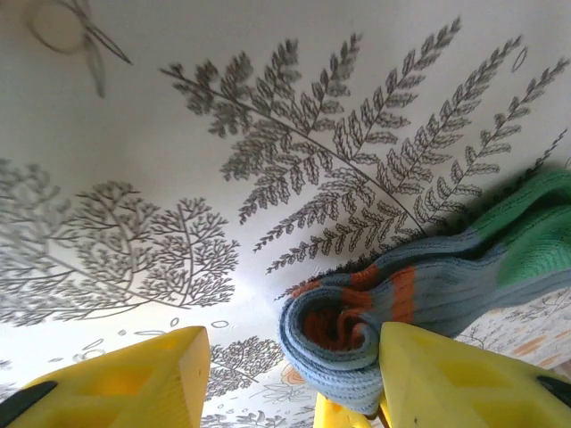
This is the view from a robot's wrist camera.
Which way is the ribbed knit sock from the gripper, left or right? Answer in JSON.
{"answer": "right"}
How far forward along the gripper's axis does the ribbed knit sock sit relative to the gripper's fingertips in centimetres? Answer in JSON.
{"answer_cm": 3.3}
